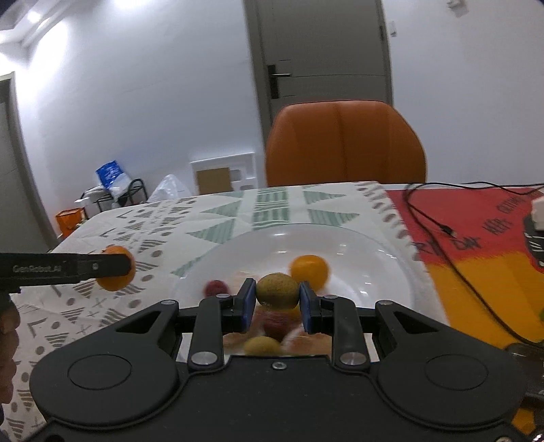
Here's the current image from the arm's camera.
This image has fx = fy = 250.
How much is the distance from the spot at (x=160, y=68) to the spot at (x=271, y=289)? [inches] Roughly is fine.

about 74 inches

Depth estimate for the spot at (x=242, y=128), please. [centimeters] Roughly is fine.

about 160 centimeters

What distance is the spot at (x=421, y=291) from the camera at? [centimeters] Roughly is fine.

about 20 centimeters

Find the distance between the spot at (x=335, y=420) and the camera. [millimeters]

about 37 millimeters

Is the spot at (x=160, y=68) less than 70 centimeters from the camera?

no

